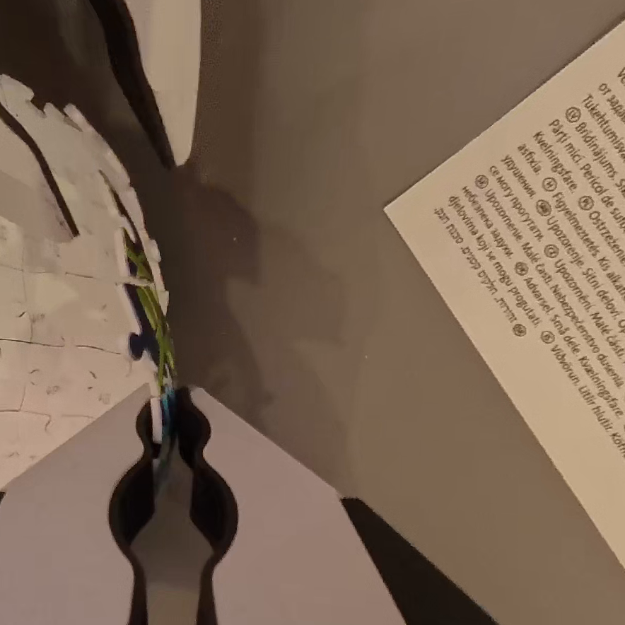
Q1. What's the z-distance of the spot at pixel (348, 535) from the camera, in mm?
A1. 86

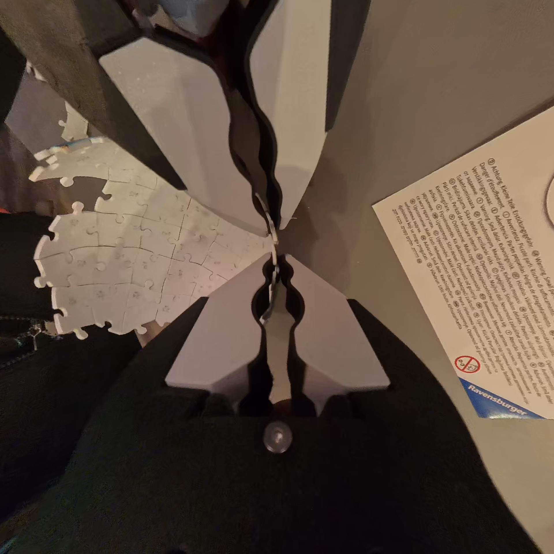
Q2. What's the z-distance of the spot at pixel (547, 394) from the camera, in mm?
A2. 126

